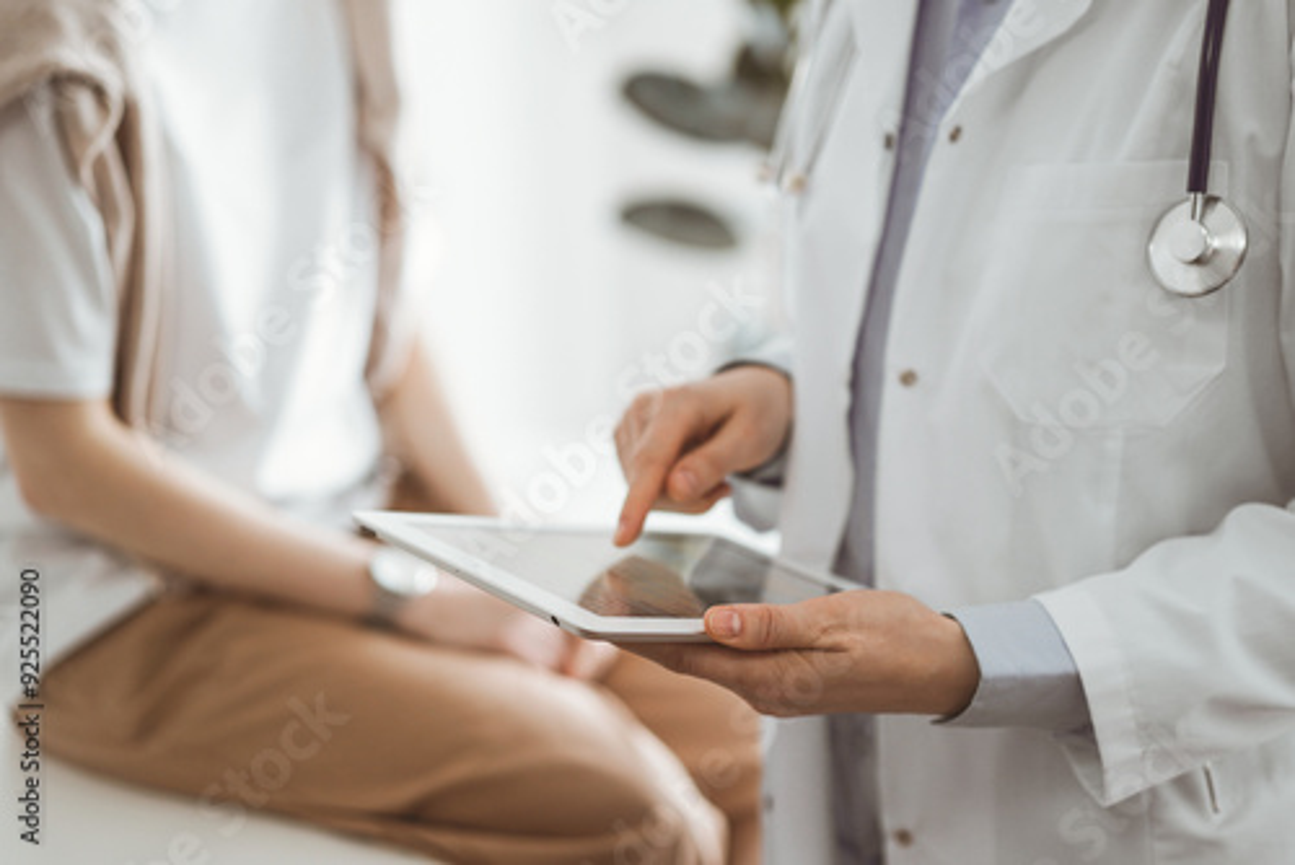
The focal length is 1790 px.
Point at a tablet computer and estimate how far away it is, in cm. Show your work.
Pixel: (604, 573)
Endpoints: (356, 516), (848, 589)
Apparent size = sqrt((848 - 356)^2 + (589 - 516)^2) = 497 px
Physical size: about 22.6 cm
Depth = focal length * physical size / apparent size = 1790 * 22.6 / 497 = 81.4 cm
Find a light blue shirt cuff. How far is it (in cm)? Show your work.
Pixel: (1021, 672)
Endpoints: (982, 607), (1058, 731)
Apparent size = sqrt((1058 - 982)^2 + (731 - 607)^2) = 145 px
Physical size: about 6.3 cm
Depth = focal length * physical size / apparent size = 1790 * 6.3 / 145 = 77.8 cm
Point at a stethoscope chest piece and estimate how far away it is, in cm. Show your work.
Pixel: (1197, 247)
Endpoints: (1166, 288), (1228, 205)
Apparent size = sqrt((1228 - 1166)^2 + (288 - 205)^2) = 104 px
Physical size: about 4.5 cm
Depth = focal length * physical size / apparent size = 1790 * 4.5 / 104 = 77.5 cm
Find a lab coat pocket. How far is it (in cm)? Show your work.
Pixel: (1094, 301)
Endpoints: (1065, 167), (1120, 428)
Apparent size = sqrt((1120 - 1065)^2 + (428 - 167)^2) = 267 px
Physical size: about 12.2 cm
Depth = focal length * physical size / apparent size = 1790 * 12.2 / 267 = 81.8 cm
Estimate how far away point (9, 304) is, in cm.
95.3
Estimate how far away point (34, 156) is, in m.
0.938
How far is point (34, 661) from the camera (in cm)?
99.4
